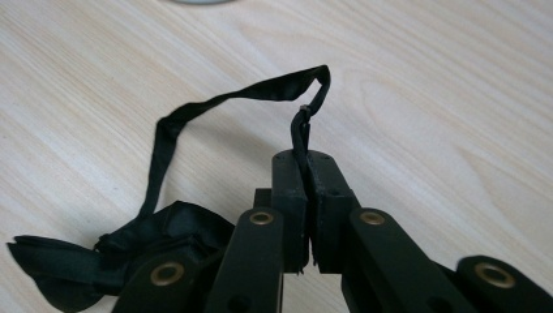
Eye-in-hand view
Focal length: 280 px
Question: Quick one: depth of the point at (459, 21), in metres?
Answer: About 0.187 m

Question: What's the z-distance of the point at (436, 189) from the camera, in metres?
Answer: About 0.163 m

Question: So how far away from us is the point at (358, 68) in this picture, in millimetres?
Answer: About 179 mm

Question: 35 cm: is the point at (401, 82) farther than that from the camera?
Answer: Nope

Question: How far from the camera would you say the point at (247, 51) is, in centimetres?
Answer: About 18.1 cm

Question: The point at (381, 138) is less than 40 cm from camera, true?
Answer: Yep

